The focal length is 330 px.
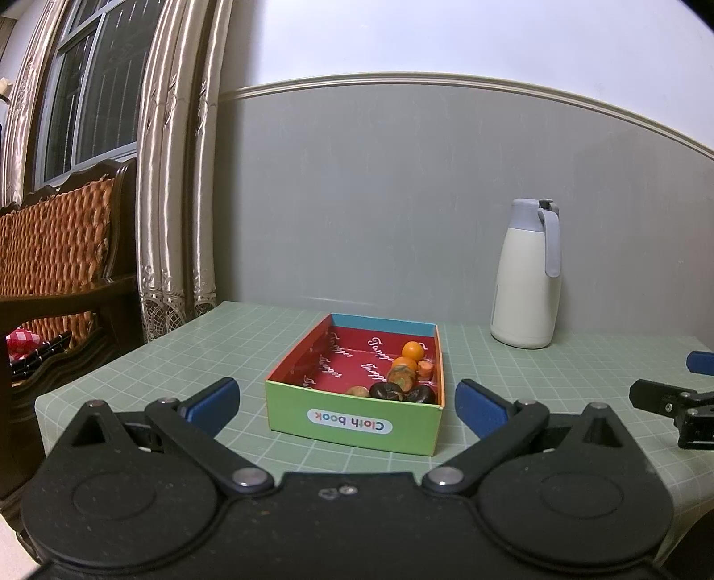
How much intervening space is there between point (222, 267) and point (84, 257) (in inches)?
16.36

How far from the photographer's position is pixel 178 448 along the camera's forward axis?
6.8 cm

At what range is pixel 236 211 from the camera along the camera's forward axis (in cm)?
77.4

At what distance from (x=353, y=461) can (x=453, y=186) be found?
586 mm

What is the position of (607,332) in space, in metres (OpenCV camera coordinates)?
(0.616, 0.069, 0.616)

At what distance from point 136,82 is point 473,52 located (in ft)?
4.569

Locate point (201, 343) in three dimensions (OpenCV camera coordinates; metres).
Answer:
(-0.249, 0.067, 0.516)

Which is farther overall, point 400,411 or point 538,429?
point 400,411

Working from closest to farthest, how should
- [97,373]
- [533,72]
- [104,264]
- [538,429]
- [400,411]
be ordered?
[538,429] → [400,411] → [97,373] → [533,72] → [104,264]

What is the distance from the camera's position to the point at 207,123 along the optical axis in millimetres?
646

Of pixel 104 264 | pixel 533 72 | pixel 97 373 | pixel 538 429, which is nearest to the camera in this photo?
pixel 538 429

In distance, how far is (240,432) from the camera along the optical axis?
305mm

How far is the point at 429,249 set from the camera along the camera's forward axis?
0.695 meters

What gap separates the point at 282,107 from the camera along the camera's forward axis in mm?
693

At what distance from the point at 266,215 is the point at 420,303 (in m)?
0.416

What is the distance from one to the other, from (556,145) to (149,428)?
2.681ft

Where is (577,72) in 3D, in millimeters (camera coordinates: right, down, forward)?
(564, -571, 522)

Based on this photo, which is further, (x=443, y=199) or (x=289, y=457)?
(x=443, y=199)

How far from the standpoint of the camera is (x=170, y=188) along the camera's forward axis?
25.03 inches

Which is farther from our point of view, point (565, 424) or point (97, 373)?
point (97, 373)

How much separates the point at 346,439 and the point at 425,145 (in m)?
0.609

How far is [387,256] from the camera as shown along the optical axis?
719 mm

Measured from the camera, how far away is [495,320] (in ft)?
1.919
